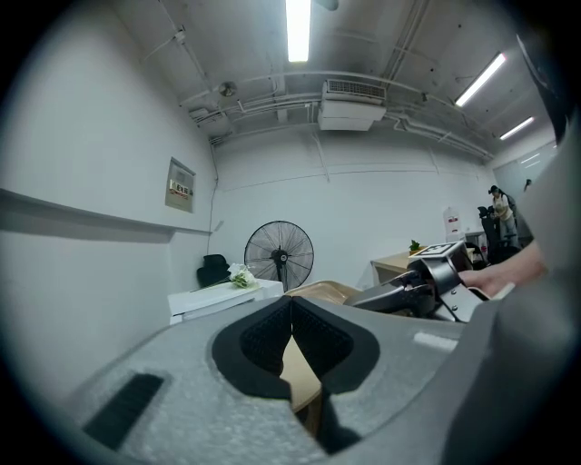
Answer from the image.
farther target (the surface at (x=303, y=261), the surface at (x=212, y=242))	The surface at (x=212, y=242)
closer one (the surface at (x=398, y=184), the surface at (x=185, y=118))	The surface at (x=185, y=118)
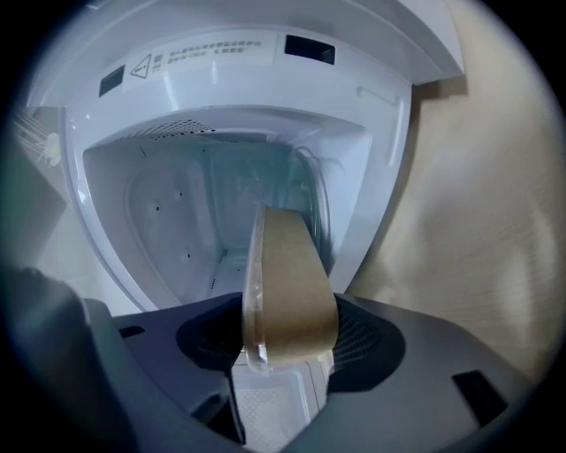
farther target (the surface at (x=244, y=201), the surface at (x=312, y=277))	The surface at (x=244, y=201)
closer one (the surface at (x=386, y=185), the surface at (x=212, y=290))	The surface at (x=386, y=185)
